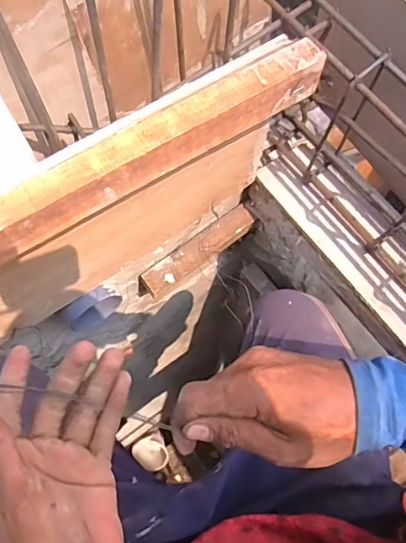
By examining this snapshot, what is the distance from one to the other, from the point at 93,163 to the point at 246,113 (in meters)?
0.17

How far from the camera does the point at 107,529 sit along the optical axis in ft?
1.03

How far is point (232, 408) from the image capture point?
11.96 inches

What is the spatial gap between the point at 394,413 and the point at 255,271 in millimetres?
813

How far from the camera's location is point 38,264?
591 mm

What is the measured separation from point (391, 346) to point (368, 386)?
44.7 centimetres

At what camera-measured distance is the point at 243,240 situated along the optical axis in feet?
3.69

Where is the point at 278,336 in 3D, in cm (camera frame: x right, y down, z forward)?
(10.0, 8.5, 63.6)

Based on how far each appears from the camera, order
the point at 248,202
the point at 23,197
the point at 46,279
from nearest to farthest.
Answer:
1. the point at 23,197
2. the point at 46,279
3. the point at 248,202

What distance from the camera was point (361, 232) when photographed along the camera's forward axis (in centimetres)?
72.8

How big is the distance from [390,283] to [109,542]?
1.799 ft

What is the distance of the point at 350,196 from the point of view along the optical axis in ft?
2.55

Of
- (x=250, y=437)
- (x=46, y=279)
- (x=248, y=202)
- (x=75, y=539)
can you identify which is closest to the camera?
(x=75, y=539)

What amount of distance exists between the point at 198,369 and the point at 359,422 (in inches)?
62.70

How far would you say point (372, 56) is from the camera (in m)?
0.57

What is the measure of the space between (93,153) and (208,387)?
0.26 metres

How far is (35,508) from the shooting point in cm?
27.3

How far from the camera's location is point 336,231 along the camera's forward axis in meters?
0.75

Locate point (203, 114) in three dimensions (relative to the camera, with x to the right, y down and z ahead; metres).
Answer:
(0.001, -0.157, 0.473)

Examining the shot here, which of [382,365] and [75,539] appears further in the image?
[382,365]

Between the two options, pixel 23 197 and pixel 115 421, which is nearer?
pixel 115 421

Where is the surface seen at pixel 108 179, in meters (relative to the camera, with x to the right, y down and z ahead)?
(-0.092, -0.089, 0.459)
